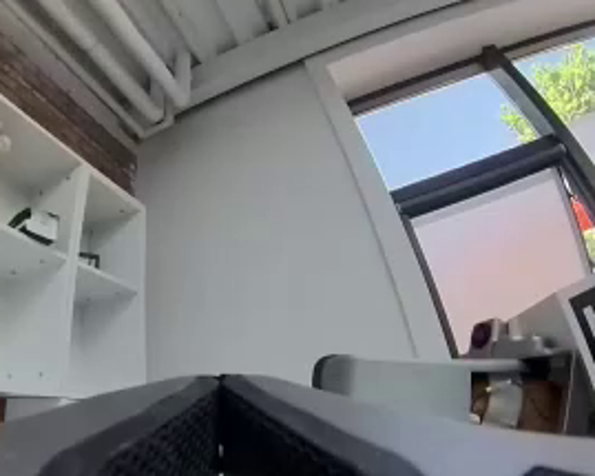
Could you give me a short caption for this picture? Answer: Looking up at a white wall and tall window
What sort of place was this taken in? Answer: Indoors, in a room with exposed ceiling pipes
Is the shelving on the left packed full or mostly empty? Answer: Mostly empty
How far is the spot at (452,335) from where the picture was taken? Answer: about 1.30 m
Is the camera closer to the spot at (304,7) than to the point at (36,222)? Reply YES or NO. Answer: NO
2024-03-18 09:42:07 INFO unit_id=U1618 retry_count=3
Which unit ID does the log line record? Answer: U1618
